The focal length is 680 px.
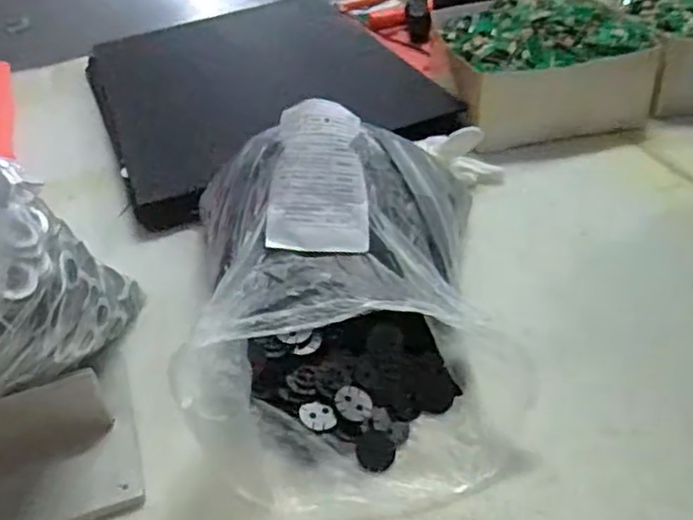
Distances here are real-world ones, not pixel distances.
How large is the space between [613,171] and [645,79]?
11.5 centimetres

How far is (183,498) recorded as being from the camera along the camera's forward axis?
0.445 metres

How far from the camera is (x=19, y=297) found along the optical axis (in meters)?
0.360

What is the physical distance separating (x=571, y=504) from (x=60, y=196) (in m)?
0.572

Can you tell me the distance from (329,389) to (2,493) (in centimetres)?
22.3

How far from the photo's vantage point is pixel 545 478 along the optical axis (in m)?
0.428

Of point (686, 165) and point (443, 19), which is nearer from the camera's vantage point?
point (686, 165)

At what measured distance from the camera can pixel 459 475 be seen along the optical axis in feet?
1.435

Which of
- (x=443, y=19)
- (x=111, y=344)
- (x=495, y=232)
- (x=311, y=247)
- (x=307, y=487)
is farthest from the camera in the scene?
(x=443, y=19)

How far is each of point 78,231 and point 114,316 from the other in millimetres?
155

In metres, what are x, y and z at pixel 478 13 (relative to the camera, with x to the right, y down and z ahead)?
(0.161, -0.301, 0.829)

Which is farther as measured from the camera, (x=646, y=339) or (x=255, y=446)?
(x=646, y=339)

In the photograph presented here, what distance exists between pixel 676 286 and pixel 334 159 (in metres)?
0.293

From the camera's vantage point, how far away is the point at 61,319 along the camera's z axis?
0.426m

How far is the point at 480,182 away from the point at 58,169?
0.492 metres

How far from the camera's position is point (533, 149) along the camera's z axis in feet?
2.421

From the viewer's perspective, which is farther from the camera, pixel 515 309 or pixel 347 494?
pixel 515 309

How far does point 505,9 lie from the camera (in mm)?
824

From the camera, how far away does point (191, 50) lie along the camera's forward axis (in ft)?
3.271

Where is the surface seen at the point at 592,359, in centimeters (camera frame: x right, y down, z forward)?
(18.4, 7.4, 51.1)

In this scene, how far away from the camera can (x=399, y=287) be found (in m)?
0.447

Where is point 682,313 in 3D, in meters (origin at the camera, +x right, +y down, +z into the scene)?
(0.256, 0.041, 0.522)

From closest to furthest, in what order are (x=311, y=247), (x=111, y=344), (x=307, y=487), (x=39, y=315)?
(x=39, y=315) → (x=307, y=487) → (x=311, y=247) → (x=111, y=344)
